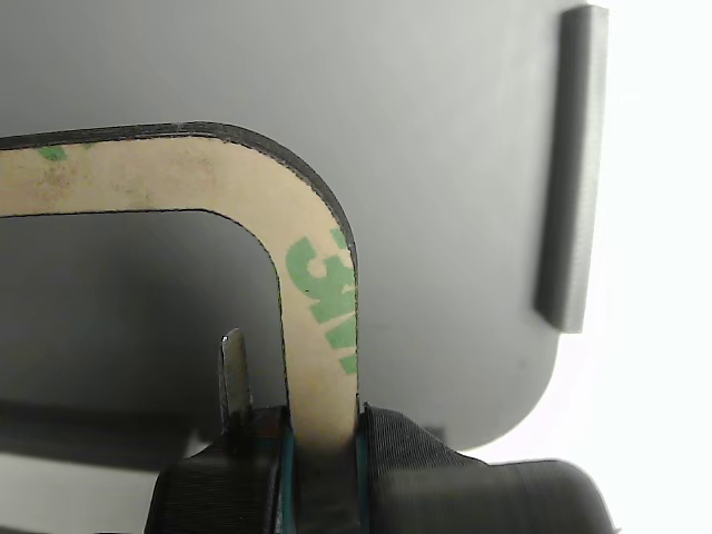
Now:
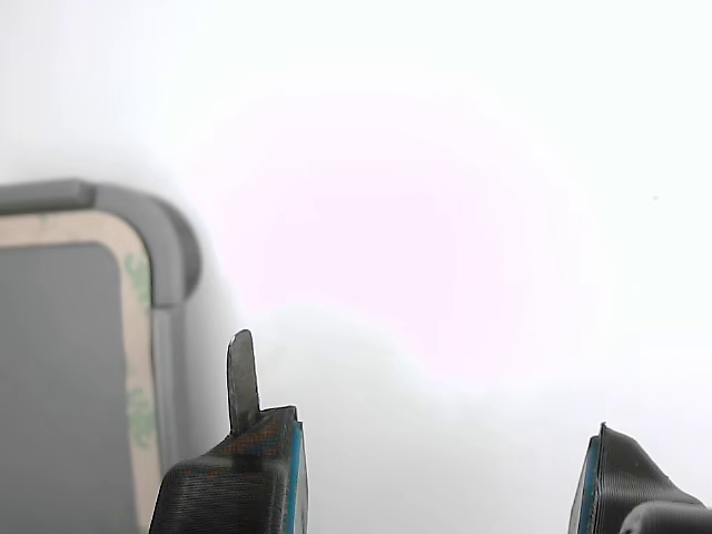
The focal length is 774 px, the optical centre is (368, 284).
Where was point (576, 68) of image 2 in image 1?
out of view
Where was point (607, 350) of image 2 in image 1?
out of view
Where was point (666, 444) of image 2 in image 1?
out of view
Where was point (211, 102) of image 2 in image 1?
out of view
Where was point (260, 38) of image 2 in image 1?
out of view
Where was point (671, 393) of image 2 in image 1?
out of view
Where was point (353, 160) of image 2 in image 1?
out of view
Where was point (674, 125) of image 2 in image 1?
out of view
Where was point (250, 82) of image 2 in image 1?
out of view
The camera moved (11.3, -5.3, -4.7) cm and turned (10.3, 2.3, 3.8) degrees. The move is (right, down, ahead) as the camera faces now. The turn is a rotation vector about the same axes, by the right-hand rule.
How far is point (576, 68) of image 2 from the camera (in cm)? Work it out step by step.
Match in image 1: out of view, so can't triangulate
Depth by eye ≈ 32.0 cm
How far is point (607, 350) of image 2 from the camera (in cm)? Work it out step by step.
Match in image 1: out of view, so can't triangulate
Depth by eye ≈ 32.9 cm
